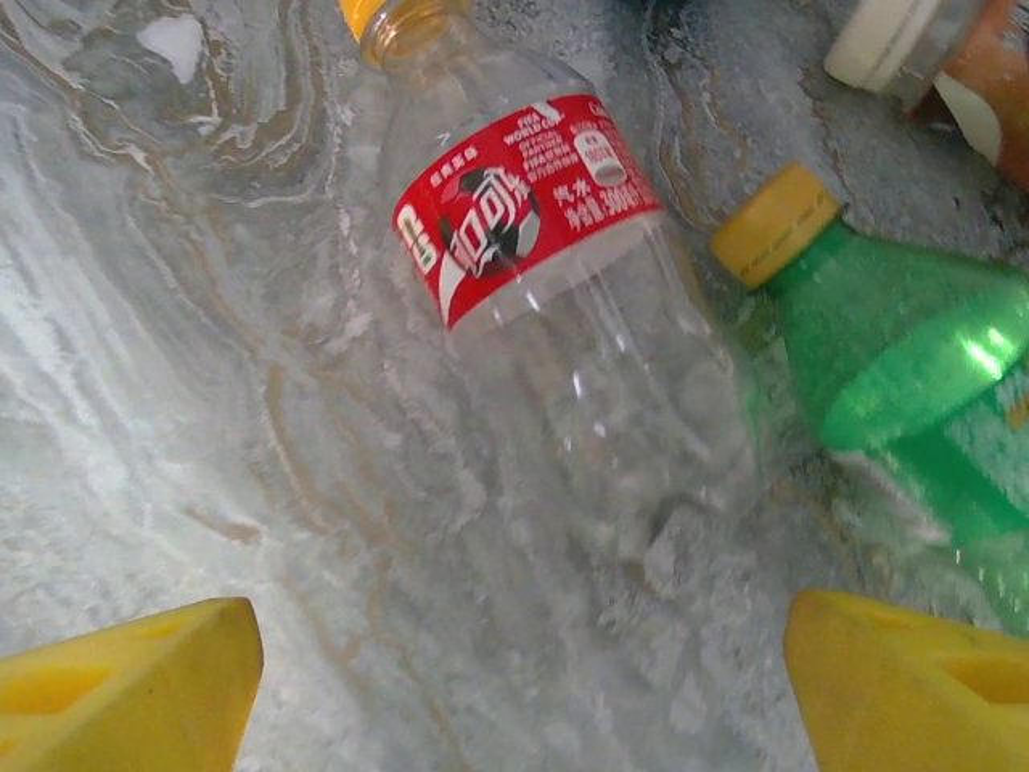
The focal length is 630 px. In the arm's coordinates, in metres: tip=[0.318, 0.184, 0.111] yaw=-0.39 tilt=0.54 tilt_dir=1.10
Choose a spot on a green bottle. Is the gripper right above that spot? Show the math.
Green bottle: pixel (901, 370)
Where the gripper would land: (508, 536)
Gap right in the image ~ 0.090 m
Gap up in the image ~ 0.041 m
Image right, in the arm's axes = (cos(yaw), sin(yaw)) = (cos(-0.39), sin(-0.39)) = (0.925, -0.380)
Image up, in the arm's axes = (-sin(yaw), cos(yaw)) = (0.380, 0.925)
Move = gap right * image right + gap up * image up = 0.090 * (0.925, -0.380) + 0.041 * (0.380, 0.925) = (0.099, 0.004) m
New position = tip + move = (0.318, 0.184) + (0.099, 0.004) = (0.417, 0.188) m
Length of the move = sqrt(0.099**2 + 0.004**2) = 0.099 m
Lined up (within 0.02 m)? 0.099 >= 0.02, so no
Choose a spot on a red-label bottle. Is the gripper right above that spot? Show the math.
Red-label bottle: pixel (547, 322)
Where the gripper would land: (508, 536)
Gap right in the image ~ 0.008 m
Gap up in the image ~ 0.053 m
Image right, in the arm's axes = (cos(yaw), sin(yaw)) = (cos(-0.39), sin(-0.39)) = (0.925, -0.380)
Image up, in the arm's axes = (-sin(yaw), cos(yaw)) = (0.380, 0.925)
Move = gap right * image right + gap up * image up = 0.008 * (0.925, -0.380) + 0.053 * (0.380, 0.925) = (0.028, 0.046) m
New position = tip + move = (0.318, 0.184) + (0.028, 0.046) = (0.346, 0.230) m
Length of the move = sqrt(0.028**2 + 0.046**2) = 0.054 m
Lined up (within 0.02 m)? 0.054 >= 0.02, so no
